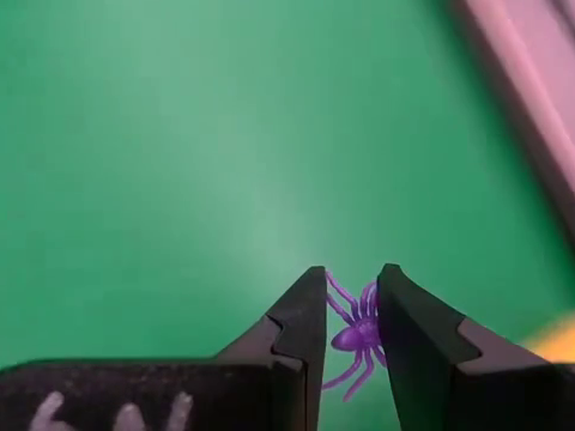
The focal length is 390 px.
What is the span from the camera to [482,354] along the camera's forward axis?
58 mm

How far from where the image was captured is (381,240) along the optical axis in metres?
0.256

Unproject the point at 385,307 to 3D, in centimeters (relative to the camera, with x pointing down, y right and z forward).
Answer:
(2.3, 2.5, 9.6)

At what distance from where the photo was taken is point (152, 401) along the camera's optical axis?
37 millimetres

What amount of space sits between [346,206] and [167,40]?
0.170 m

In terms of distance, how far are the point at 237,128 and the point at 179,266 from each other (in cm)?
9.8

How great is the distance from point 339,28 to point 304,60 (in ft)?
0.139

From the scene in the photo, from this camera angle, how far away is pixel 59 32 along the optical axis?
26.8cm

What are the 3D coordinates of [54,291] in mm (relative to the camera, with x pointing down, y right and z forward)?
(43, -130, 226)

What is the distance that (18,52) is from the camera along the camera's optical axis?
0.856 feet

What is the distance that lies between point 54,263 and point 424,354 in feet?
0.733

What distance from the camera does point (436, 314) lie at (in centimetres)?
7.4

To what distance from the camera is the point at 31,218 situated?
0.235 metres

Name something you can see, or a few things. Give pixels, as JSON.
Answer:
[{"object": "tiny purple plastic spider", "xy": [356, 337]}]

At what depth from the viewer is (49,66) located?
0.261 metres

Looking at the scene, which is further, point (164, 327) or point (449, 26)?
point (449, 26)

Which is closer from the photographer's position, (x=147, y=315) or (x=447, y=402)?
(x=447, y=402)

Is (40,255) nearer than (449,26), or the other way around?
(40,255)
